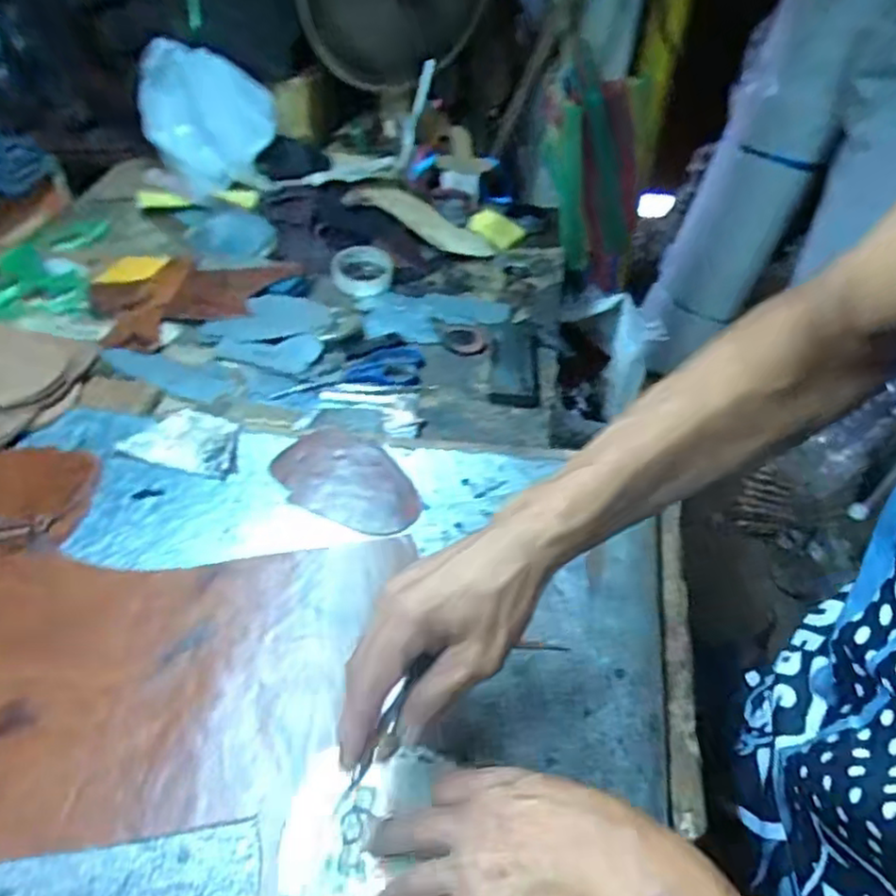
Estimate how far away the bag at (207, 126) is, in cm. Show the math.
Edges: (204, 48), (204, 196)
Actual size ≈ 24.7 cm
Size in pixels = 196 - 48 = 148 px
Focal length ≈ 660 px
Depth = focal length × actual size / size in pixels = 660 × 24.7 / 148 = 110.1 cm
